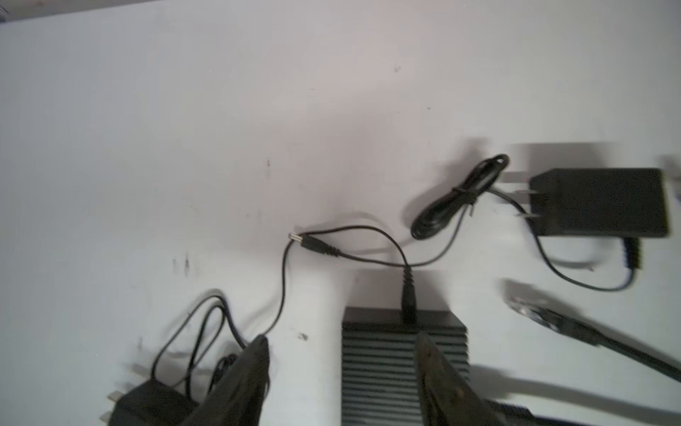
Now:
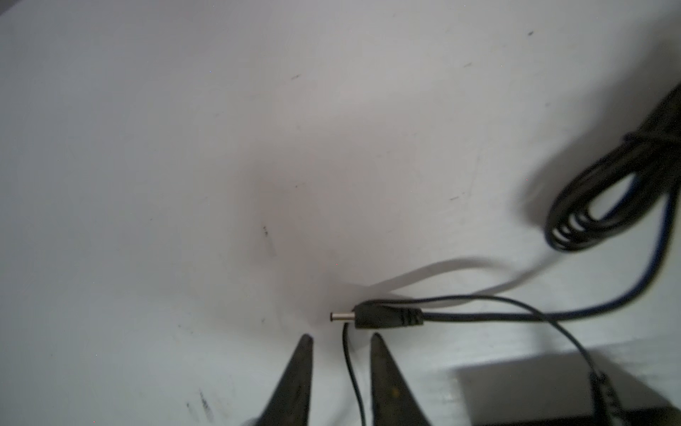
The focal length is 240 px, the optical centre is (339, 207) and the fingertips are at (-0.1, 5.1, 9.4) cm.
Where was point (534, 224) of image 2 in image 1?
[407, 226]
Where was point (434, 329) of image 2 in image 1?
[342, 260]
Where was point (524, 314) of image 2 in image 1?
[389, 263]
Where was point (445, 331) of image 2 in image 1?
[348, 262]
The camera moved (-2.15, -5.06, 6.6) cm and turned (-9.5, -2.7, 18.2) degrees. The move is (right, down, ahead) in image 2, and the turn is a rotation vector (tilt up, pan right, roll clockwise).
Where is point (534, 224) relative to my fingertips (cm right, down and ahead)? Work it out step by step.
Same point in image 1: (407, 226)
Lens distortion: small
With the camera's turn undone = (407, 226) rotated by (9.5, 2.7, -18.2) degrees = (416, 162)
Disparity in x = 416 - 534 = -118 px
Pixels from centre = 416 - 339 = 77 px
Depth = (focal length * move right - pixels from centre * move ahead) / disparity = (240 * (-2.15) - 77 * 6.6) / (-118) = (-516 - 508.2) / (-118) = -1024.2 / (-118) = 8.7 cm
Right of the camera = (x - centre x) * depth / focal length = (534 - 339) * 8.7 / 240 = 7.1 cm
Down from the camera = (y - centre y) * depth / focal length = (224 - 207) * 8.7 / 240 = 0.6 cm
Offset = (right, down, depth) - fingertips = (7.1, 0.6, 8.7) - (-0.1, 5.1, 9.4) = (7.2, -4.5, -0.7) cm
Is that point where the fingertips would close? no
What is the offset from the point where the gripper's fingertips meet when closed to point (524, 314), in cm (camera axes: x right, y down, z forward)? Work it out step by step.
Same point in image 1: (389, 263)
Lens distortion: small
With the camera's turn undone = (389, 263) rotated by (9.5, 2.7, -18.2) degrees = (408, 203)
Disparity in x = 408 - 524 = -116 px
Pixels from centre = 408 - 339 = 69 px
Depth = (focal length * move right - pixels from centre * move ahead) / disparity = (240 * (-2.15) - 69 * 6.6) / (-116) = (-516 - 455.4) / (-116) = -971.4 / (-116) = 8.4 cm
Right of the camera ≈ 6.5 cm
Down from the camera ≈ 3.5 cm
Offset = (right, down, depth) - fingertips = (6.5, 3.5, 8.4) - (-0.1, 5.1, 9.4) = (6.6, -1.6, -1.0) cm
Is that point where the fingertips would close? no
